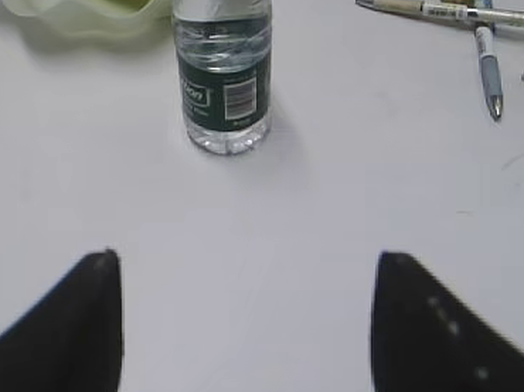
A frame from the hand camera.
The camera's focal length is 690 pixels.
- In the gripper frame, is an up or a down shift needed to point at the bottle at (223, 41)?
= Down.
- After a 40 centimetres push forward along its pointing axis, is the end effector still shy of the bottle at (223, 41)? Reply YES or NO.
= NO.
